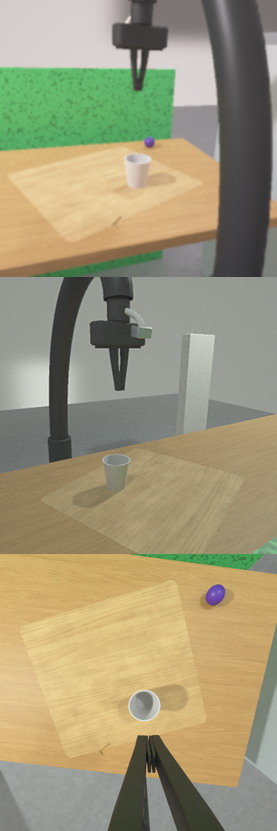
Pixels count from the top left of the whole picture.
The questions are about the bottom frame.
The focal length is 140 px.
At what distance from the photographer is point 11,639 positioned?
0.38 m

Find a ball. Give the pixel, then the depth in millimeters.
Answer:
(215, 594), 323 millimeters

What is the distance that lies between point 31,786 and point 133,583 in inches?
70.40

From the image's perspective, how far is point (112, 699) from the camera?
39.6 cm

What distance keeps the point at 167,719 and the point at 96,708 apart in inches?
8.28

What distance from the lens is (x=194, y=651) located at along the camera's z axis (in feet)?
1.24

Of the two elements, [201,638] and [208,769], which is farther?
[208,769]

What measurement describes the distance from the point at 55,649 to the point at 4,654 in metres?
0.14

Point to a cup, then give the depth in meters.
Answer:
[144,705], 0.394 meters

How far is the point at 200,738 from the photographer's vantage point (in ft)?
1.35

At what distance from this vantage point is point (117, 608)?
1.195ft

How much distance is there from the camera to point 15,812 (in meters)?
1.33

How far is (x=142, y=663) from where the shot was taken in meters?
0.38

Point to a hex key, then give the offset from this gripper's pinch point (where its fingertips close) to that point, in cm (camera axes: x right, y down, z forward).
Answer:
[103, 748], offset (-11.5, 12.1, 28.3)

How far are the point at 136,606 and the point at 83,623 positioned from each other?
0.487ft

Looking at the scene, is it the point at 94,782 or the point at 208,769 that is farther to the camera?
the point at 94,782

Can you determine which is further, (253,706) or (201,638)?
(253,706)

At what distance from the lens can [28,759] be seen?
422mm

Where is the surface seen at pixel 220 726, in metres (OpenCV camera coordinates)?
(0.243, 0.100, 0.406)

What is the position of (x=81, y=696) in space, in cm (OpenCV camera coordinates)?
(-16.3, 1.2, 39.5)
